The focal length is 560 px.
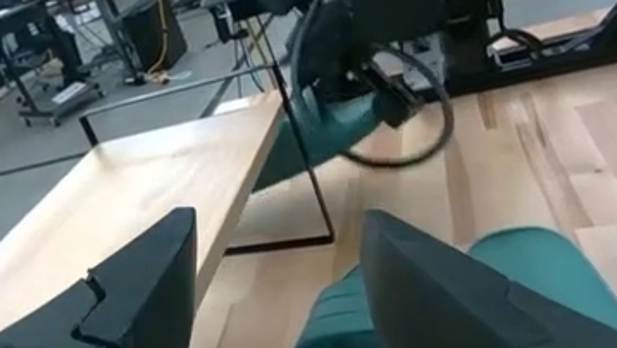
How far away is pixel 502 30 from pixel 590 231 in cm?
28.1

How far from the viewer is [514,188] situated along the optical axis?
0.52 meters

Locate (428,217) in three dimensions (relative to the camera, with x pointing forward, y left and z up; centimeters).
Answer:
(52.5, -10.4, -3.8)

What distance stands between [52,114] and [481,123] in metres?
4.16

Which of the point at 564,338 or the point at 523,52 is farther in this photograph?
the point at 523,52

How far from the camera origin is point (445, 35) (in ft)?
2.24

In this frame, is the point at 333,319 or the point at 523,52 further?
the point at 523,52

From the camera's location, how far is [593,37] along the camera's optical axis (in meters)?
0.66

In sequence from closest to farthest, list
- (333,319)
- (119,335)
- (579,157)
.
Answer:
1. (119,335)
2. (333,319)
3. (579,157)

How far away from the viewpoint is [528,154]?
563mm

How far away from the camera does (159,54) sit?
4.18 metres

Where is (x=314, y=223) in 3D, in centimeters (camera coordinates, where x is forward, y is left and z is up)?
(56.7, -0.4, -4.8)

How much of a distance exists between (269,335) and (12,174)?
3581 millimetres

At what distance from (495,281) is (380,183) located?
1.698ft

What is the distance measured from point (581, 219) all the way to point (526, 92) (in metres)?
0.24

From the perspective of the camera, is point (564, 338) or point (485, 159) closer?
point (564, 338)

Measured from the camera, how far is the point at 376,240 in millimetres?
99

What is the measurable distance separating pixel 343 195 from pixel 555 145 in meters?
0.20

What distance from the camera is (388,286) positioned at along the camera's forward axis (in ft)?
0.31

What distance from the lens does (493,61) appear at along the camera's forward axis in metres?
0.69

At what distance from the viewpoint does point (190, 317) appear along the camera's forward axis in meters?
0.09

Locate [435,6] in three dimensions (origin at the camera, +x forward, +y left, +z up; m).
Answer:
(0.395, -0.086, 0.117)

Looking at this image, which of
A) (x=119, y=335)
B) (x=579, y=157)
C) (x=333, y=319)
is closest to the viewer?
(x=119, y=335)
